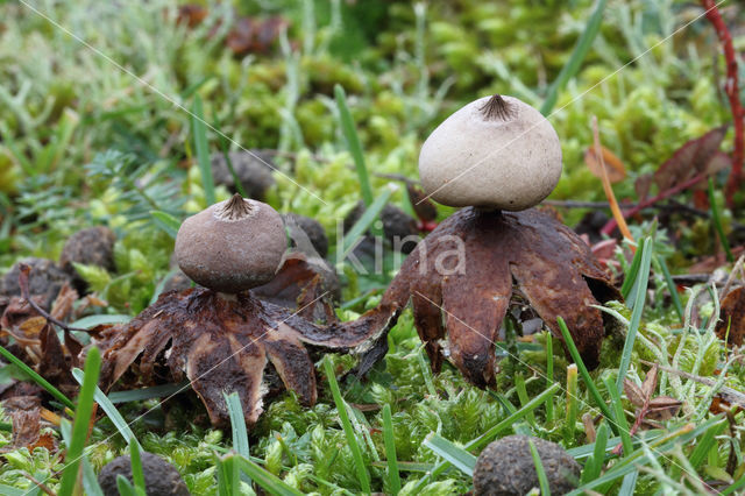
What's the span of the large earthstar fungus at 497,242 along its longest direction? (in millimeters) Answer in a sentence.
At its longest, the large earthstar fungus at 497,242 measures roughly 30 mm.
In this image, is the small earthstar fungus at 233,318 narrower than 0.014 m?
no
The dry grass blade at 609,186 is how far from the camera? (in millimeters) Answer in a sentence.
The distance between the lens and the dry grass blade at 609,186 is 145 mm.
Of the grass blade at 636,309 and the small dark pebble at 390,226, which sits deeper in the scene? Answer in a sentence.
Measured from the camera, the farther of the grass blade at 636,309 and the small dark pebble at 390,226 is the small dark pebble.
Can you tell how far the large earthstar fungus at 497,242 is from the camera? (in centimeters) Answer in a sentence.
Relative to the camera, the large earthstar fungus at 497,242 sits at a depth of 11.8 cm.
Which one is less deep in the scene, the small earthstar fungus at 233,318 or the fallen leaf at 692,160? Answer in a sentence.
The small earthstar fungus at 233,318 and the fallen leaf at 692,160 differ in depth, and the closer of them is the small earthstar fungus.
